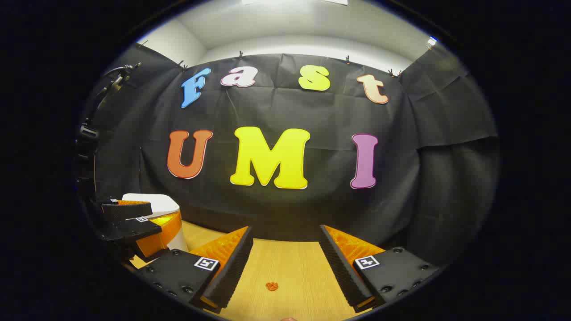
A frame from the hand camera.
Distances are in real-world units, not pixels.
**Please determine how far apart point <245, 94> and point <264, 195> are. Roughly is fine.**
About 0.63m.

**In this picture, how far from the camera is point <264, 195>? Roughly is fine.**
About 0.63m.

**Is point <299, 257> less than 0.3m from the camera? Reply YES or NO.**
NO.

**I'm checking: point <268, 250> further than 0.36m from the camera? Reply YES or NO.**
YES.

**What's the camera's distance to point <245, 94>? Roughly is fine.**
About 0.70m.

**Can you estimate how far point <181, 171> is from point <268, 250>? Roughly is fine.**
About 0.66m.

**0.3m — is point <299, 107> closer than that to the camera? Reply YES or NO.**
NO.

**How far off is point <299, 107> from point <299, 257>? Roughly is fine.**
About 0.81m.

